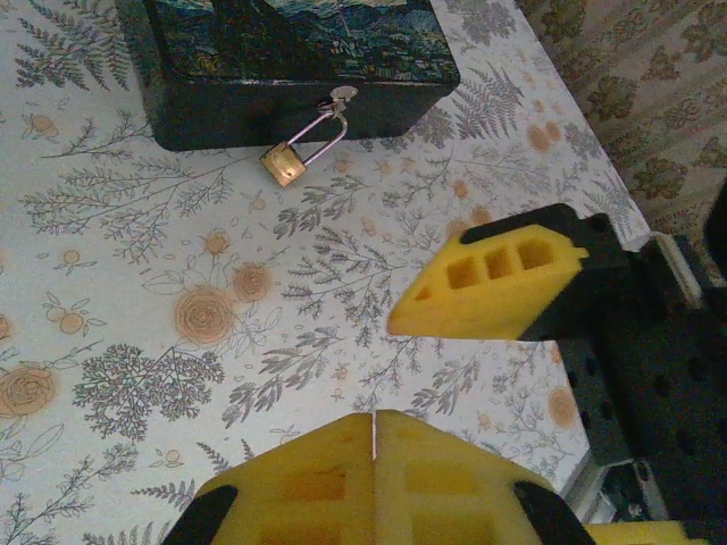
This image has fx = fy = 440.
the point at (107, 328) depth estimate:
10.9 inches
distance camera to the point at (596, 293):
6.0 inches
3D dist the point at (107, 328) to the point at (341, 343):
6.4 inches
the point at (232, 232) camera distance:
13.1 inches
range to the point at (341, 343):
13.8 inches
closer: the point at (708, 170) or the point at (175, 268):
The point at (175, 268)
